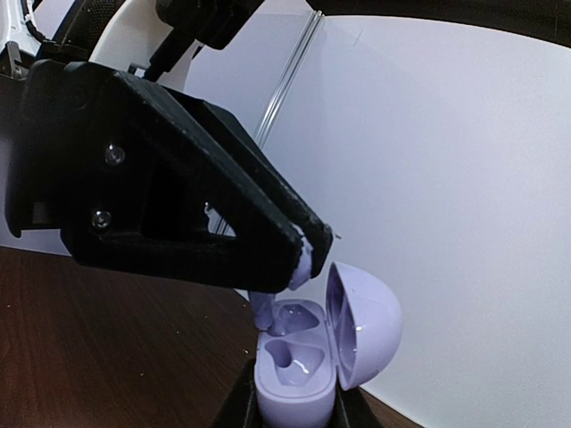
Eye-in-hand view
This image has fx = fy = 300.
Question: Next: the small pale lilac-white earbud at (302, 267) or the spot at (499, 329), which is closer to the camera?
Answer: small pale lilac-white earbud at (302, 267)

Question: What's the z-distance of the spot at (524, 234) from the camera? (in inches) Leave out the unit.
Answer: 19

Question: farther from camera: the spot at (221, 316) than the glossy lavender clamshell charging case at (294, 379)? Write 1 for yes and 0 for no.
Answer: 1

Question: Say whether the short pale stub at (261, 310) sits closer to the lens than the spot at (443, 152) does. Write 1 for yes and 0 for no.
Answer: 1

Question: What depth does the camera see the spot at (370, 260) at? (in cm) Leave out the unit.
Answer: 67

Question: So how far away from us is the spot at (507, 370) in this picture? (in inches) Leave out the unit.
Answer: 17

